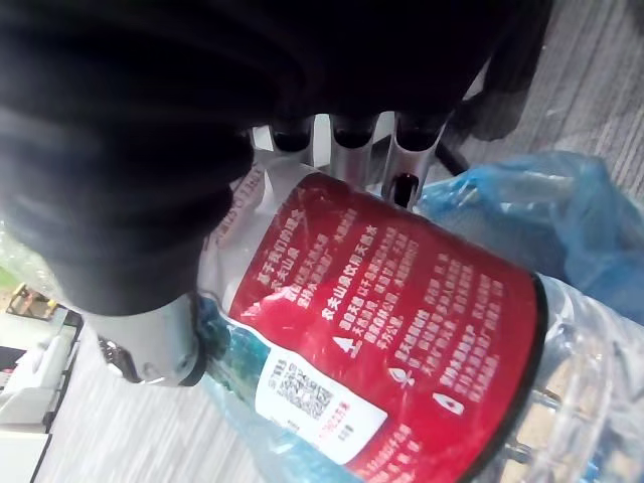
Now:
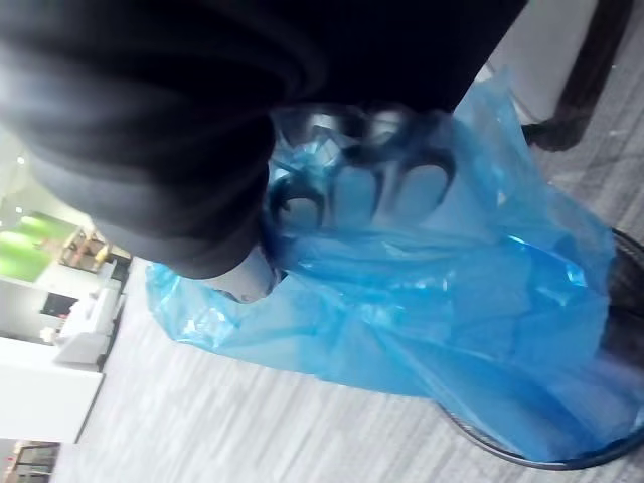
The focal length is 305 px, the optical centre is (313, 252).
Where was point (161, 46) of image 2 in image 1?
on the gripper
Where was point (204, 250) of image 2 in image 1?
on the gripper
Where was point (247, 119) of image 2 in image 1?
on the gripper
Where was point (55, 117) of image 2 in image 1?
moved
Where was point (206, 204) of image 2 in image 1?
on the gripper
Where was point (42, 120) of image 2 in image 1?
moved
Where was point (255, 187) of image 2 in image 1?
on the gripper
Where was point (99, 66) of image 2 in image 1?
on the gripper
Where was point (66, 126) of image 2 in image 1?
moved
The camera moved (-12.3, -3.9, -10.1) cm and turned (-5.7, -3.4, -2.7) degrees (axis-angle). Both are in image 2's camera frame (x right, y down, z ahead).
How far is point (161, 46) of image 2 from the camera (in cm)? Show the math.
Match in image 1: it moves with the camera, so can't triangulate
Depth by eye ≈ 3.6 cm
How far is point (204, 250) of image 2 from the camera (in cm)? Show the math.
Match in image 1: it moves with the camera, so can't triangulate
Depth by eye ≈ 6.8 cm
